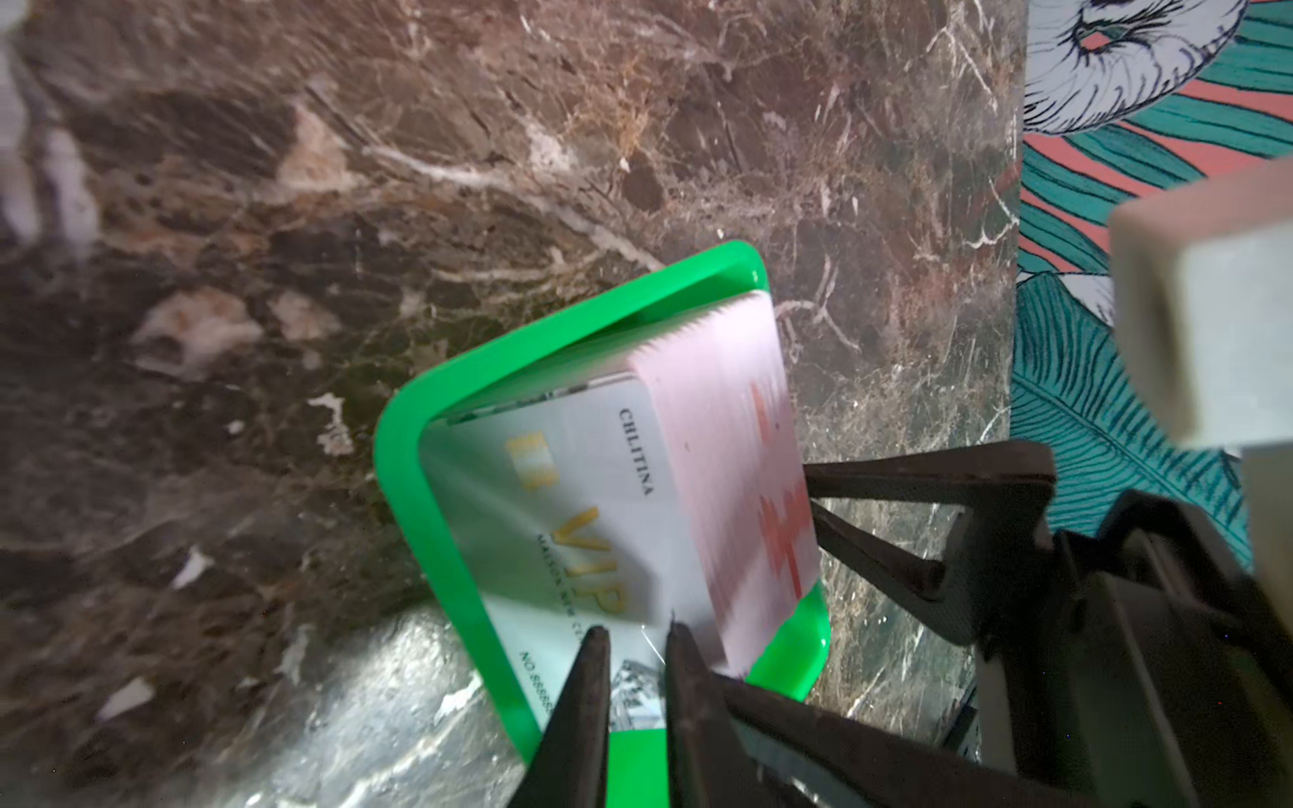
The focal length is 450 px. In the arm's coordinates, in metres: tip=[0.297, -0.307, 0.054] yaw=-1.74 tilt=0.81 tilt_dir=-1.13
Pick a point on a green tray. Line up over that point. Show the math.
Green tray: at (724, 273)
Going straight down, the gripper lands at: (581, 619)
Gap right in the image: about 0.026 m
Gap up in the image: about 0.075 m
Image right, in the arm's axes = (cos(yaw), sin(yaw)) = (cos(-1.74), sin(-1.74)) = (-0.168, -0.986)
Image up, in the arm's axes = (-sin(yaw), cos(yaw)) = (0.986, -0.168)
Move = gap right * image right + gap up * image up = 0.026 * (-0.168, -0.986) + 0.075 * (0.986, -0.168) = (0.070, -0.038) m
Target = tip + move = (0.297, -0.307) + (0.070, -0.038) = (0.367, -0.345) m
Distance to move = sqrt(0.070^2 + (-0.038)^2) = 0.080 m
Lined up to begin with (within 0.02 m)? 0.080 >= 0.02, so no
